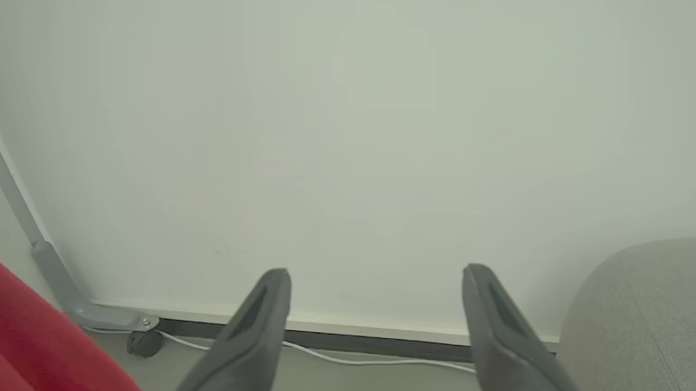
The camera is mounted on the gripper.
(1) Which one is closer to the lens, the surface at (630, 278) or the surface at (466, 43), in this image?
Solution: The surface at (630, 278), it seems.
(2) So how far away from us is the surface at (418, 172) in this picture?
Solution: Its depth is about 63.6 centimetres.
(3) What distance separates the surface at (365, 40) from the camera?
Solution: The surface at (365, 40) sits about 57.8 centimetres away.
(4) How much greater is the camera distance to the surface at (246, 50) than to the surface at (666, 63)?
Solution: Something like 13.3 centimetres.
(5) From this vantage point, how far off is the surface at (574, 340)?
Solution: It's about 45.7 centimetres away.
